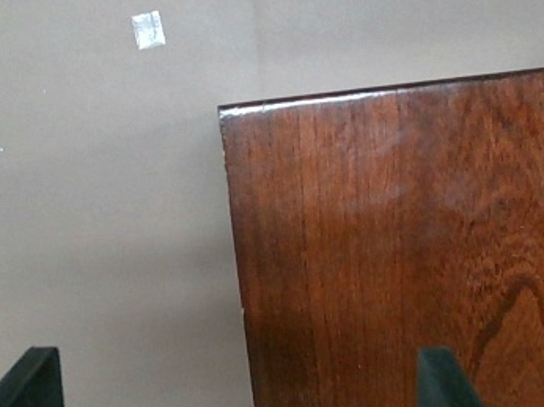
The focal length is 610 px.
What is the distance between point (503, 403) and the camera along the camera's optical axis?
1.170ft

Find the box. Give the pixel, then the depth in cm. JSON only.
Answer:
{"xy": [474, 288], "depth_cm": 34.7}

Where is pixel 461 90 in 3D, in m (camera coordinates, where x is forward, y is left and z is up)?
(0.332, -0.102, 0.062)

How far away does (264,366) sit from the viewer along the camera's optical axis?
348mm

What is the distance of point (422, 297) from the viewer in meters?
0.35

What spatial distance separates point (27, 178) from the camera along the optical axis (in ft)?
1.76

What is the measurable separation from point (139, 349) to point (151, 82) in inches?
9.60

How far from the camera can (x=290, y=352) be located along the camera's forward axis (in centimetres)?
34.7

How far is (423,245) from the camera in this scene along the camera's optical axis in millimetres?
343

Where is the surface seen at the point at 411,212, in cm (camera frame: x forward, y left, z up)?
(34.0, -7.6, -0.5)

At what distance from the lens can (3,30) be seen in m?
0.52

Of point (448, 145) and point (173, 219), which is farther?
point (173, 219)

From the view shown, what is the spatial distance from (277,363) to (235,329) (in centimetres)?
22.0

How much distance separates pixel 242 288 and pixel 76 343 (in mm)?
285

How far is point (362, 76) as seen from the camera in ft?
1.78

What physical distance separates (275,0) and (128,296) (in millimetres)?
297

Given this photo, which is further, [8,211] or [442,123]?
[8,211]

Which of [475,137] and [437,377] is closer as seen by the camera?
[437,377]
